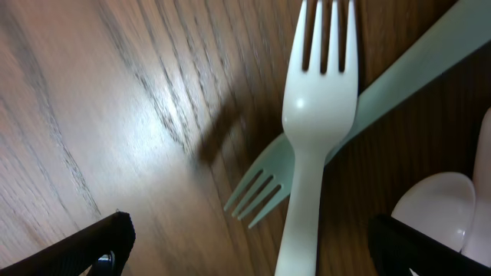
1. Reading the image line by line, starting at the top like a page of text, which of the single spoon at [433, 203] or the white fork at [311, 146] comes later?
the single spoon
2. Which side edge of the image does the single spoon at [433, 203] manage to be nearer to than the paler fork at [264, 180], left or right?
right
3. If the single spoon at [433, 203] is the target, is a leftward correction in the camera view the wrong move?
yes
